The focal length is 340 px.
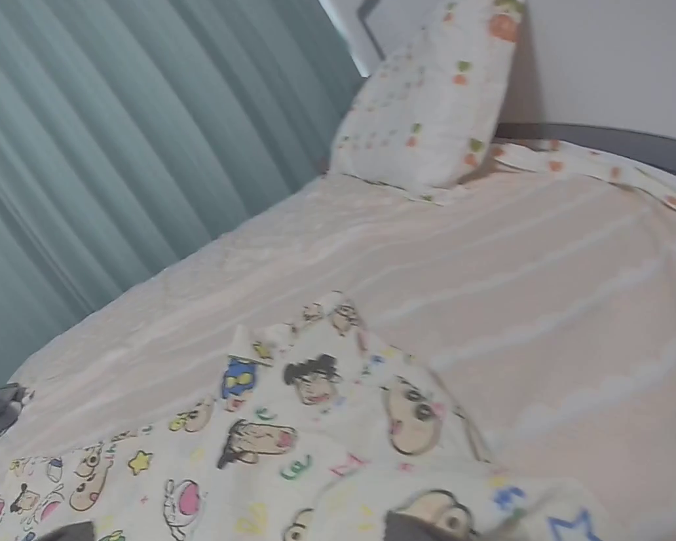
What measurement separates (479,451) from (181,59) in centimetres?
160.4

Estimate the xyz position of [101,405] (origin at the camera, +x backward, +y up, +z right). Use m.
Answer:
(-0.378, -0.185, -0.335)

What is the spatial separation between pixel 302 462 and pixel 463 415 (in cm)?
10.1

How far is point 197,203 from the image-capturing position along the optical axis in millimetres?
1429

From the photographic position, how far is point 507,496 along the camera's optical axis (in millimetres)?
110

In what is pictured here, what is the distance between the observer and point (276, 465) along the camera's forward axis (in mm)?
194

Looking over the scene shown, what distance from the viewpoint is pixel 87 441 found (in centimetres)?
30.5

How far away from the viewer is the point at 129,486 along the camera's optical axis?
0.679 feet

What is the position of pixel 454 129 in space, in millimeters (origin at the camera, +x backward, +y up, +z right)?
(-535, 218, 184)

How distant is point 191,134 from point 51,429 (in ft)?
4.232

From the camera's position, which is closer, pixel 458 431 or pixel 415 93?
pixel 458 431

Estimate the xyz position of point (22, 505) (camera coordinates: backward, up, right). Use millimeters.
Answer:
(-220, -271, -367)

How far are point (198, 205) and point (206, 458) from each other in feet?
4.556

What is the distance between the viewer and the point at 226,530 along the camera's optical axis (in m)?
0.154

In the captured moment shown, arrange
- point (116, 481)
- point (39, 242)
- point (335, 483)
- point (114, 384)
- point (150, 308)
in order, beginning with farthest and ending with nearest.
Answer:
point (39, 242)
point (150, 308)
point (114, 384)
point (116, 481)
point (335, 483)

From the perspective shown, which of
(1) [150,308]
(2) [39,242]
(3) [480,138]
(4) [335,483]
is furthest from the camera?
(2) [39,242]

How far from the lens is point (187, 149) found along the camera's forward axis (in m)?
1.353

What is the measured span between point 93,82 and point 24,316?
127.6 cm

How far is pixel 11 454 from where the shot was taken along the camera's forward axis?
350 millimetres

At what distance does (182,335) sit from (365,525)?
44.1cm

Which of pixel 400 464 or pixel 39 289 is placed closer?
pixel 400 464

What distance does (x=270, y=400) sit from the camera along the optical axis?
0.244 metres

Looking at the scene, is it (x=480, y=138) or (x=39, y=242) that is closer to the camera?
(x=480, y=138)
